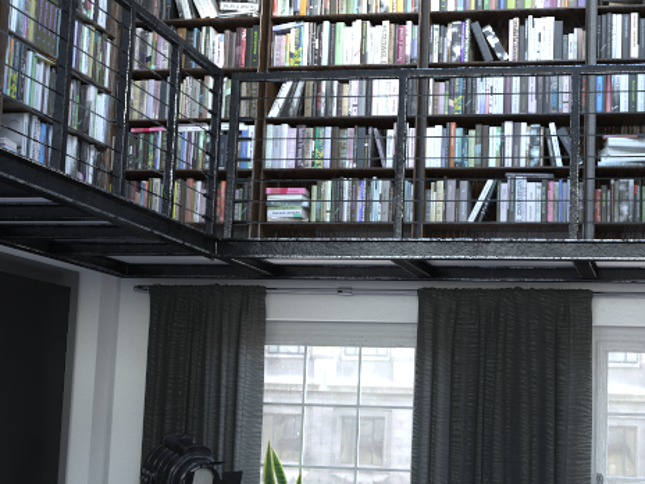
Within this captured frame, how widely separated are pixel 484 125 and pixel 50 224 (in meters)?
2.29

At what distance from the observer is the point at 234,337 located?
22.5 ft

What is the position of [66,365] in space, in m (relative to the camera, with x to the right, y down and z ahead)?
(-1.38, 0.67, 6.83)

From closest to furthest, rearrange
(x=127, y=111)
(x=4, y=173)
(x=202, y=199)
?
(x=4, y=173)
(x=127, y=111)
(x=202, y=199)

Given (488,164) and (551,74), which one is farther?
(488,164)

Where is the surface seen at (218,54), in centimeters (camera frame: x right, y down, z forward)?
(-57, -104, 697)

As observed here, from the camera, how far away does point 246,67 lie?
6.89 m

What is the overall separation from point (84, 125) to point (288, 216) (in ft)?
3.91

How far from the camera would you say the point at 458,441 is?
21.1 feet

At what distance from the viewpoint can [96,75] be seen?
628 cm

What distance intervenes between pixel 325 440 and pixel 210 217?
160 cm

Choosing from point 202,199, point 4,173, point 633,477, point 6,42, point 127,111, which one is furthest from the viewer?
point 202,199

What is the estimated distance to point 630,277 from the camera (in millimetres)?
6376

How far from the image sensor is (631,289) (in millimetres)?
6414

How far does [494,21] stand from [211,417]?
266 cm

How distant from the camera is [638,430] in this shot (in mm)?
6438

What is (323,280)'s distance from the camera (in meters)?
6.89

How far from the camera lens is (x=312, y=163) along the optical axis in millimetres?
6732

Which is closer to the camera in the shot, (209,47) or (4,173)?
(4,173)

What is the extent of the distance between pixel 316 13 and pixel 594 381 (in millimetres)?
2525

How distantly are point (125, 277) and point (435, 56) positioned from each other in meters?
2.18

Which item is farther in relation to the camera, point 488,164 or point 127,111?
point 488,164

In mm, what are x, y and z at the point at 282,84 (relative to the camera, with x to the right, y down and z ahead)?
(-221, -902, 7112)
